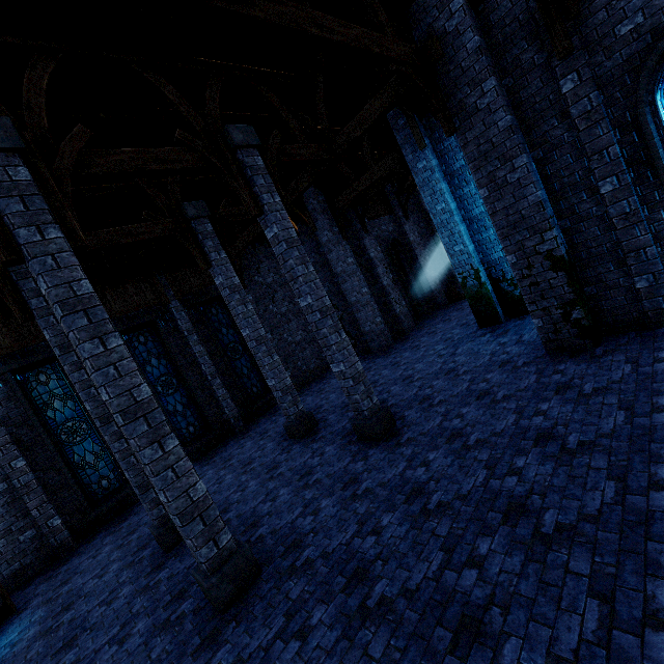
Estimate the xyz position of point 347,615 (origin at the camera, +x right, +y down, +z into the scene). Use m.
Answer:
(0.17, 3.22, 3.76)

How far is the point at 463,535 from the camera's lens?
160 inches

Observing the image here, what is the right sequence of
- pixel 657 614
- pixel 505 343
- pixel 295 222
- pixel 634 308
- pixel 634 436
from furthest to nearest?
pixel 295 222, pixel 505 343, pixel 634 308, pixel 634 436, pixel 657 614

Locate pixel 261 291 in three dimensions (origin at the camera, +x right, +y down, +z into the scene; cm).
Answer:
(-327, -191, 1551)

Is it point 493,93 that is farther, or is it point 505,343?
point 505,343

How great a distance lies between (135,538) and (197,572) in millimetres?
4781

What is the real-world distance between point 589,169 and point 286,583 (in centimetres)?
869

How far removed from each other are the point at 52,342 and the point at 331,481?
6.20 m

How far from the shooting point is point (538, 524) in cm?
374

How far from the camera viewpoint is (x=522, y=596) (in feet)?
10.3

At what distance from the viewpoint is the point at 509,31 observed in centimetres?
621

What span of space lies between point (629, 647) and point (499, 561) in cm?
115

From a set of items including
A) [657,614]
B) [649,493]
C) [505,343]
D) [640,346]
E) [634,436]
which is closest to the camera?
[657,614]

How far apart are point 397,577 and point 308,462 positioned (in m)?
4.24

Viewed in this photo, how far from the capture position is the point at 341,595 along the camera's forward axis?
4.05 metres

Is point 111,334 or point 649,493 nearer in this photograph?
point 649,493

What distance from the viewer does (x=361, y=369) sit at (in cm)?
746

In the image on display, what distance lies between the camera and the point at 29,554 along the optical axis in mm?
9031

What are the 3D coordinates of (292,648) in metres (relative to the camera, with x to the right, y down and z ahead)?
(-0.44, 3.52, 3.69)

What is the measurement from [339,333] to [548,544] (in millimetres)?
4894

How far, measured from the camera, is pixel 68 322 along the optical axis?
4.34 metres

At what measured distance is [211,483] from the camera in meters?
9.51
